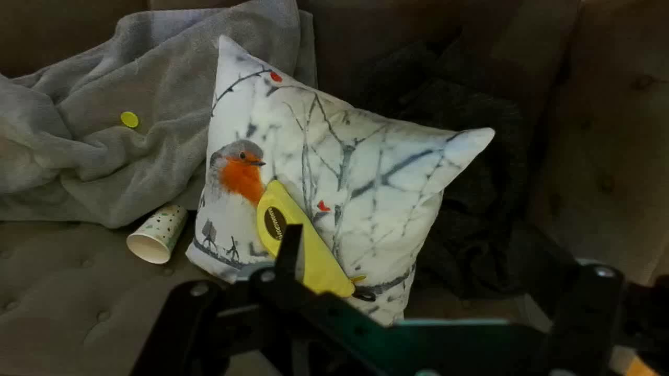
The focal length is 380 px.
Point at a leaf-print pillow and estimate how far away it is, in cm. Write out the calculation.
Location: (363, 166)
Opposite edges: (207, 152), (429, 229)
Size in pixels = sqrt((429 - 207)^2 + (229 - 152)^2) = 235 px
True size: about 37.7 cm
Distance = focal length * true size / size in pixels = 380 * 37.7 / 235 = 61.0 cm
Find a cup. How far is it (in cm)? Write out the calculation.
Location: (152, 241)
Opposite edges: (143, 259), (168, 205)
Size in pixels = sqrt((168 - 143)^2 + (259 - 205)^2) = 60 px
True size: about 12.0 cm
Distance = focal length * true size / size in pixels = 380 * 12.0 / 60 = 76.0 cm
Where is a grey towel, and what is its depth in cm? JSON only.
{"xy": [91, 170], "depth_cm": 72.4}
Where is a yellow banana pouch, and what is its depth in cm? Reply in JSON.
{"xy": [279, 212], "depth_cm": 55.5}
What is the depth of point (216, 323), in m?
0.108
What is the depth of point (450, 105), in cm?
73.5
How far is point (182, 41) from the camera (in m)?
0.692
